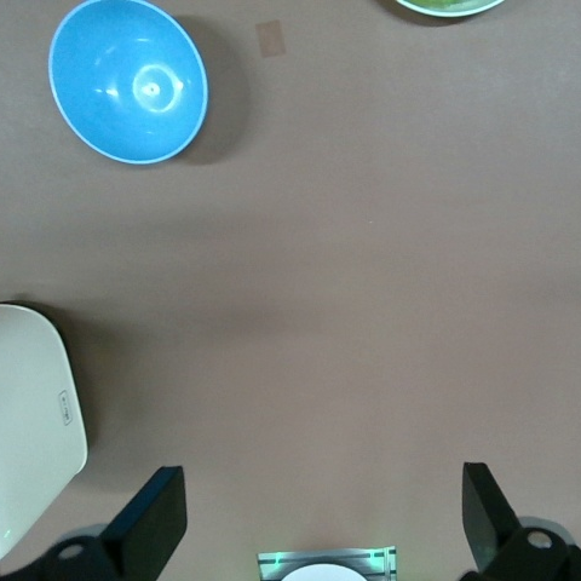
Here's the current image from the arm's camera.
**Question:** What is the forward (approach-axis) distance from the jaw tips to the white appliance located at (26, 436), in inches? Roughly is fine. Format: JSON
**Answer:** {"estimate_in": 11}

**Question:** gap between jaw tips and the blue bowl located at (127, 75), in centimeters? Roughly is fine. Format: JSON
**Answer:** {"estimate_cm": 44}

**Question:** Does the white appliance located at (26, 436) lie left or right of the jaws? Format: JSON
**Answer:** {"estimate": "left"}

